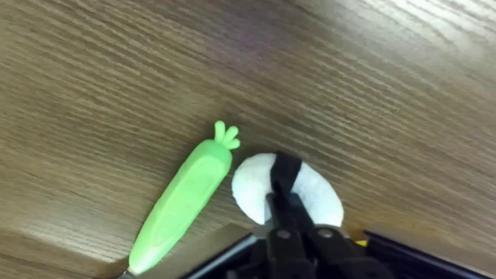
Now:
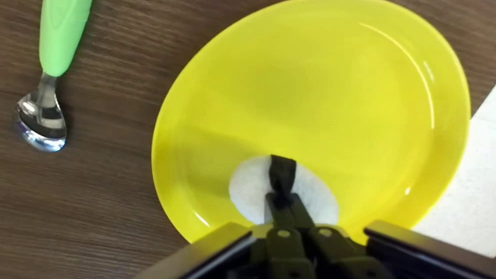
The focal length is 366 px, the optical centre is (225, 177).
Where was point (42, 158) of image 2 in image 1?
out of view
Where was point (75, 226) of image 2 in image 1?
out of view
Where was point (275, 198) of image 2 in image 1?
on the gripper
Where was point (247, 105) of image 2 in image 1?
out of view
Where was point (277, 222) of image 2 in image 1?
on the gripper
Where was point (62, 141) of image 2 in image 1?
out of view
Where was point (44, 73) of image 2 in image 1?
[126, 269]
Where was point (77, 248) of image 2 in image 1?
out of view
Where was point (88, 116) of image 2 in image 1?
out of view
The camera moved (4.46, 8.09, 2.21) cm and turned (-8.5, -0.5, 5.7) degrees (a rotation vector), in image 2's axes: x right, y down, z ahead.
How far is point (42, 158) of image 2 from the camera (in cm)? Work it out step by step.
Match in image 1: out of view, so can't triangulate
Estimated depth ≈ 22.8 cm
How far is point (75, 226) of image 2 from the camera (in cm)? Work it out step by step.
Match in image 1: out of view, so can't triangulate
Estimated depth ≈ 25.5 cm
